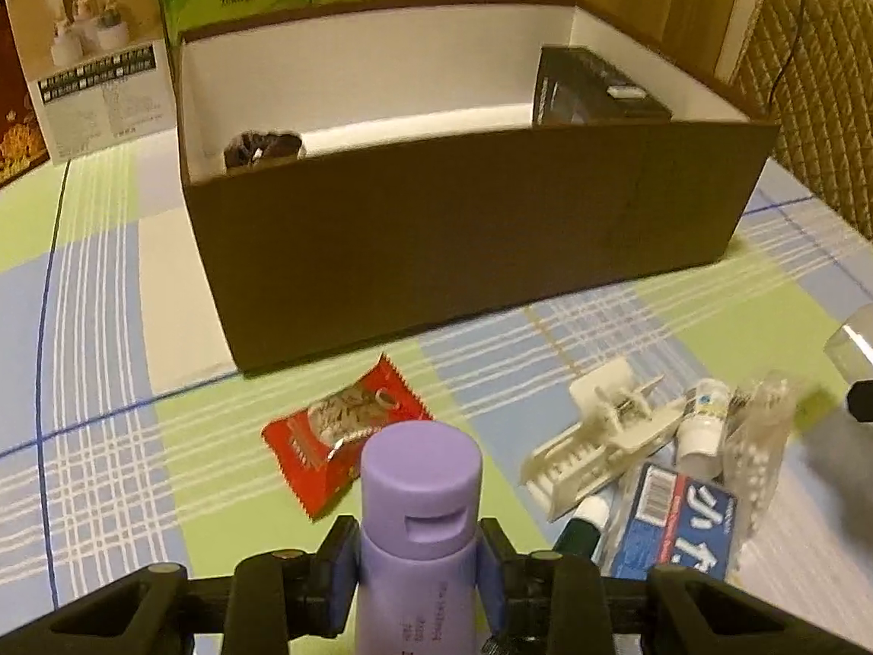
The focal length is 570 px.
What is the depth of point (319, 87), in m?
0.40
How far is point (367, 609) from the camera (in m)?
0.13
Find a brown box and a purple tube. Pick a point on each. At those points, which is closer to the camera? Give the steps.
Brown box: pixel (428, 205), depth ≈ 24.1 cm
Purple tube: pixel (420, 470), depth ≈ 12.0 cm
Compare the depths: 12.0 < 24.1
Closer to the camera: purple tube
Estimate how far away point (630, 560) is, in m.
0.20
